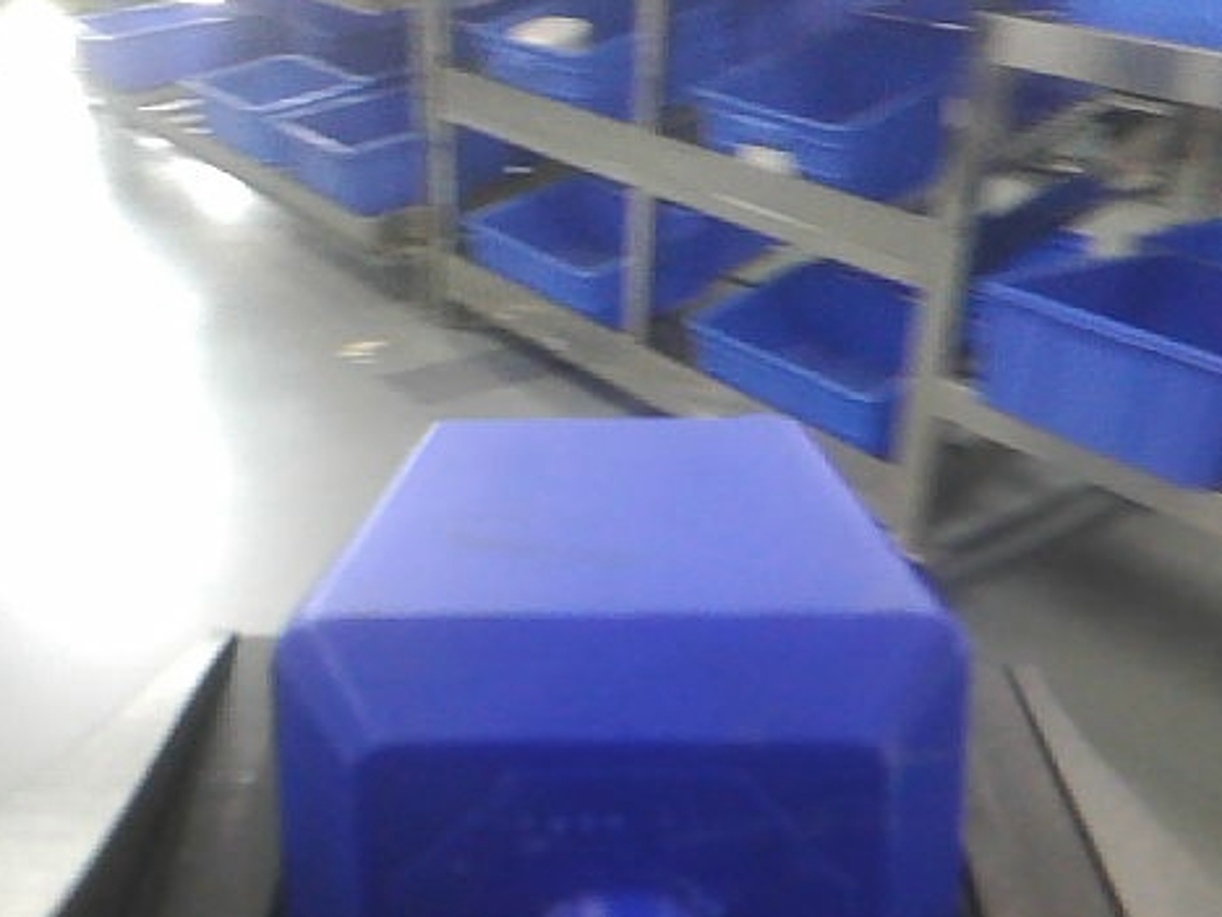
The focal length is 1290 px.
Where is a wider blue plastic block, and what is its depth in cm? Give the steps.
Pixel: (622, 693)
Edge pixels: (283, 781), (962, 781)
Span in pixels = 962 − 283 = 679 px
Real span ≈ 4.2 cm
Distance from the camera = focal length × real span ÷ span in pixels = 1290 × 4.2 ÷ 679 = 8.0 cm
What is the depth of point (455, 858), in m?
0.077
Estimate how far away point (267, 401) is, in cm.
268.0
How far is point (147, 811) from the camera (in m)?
0.087
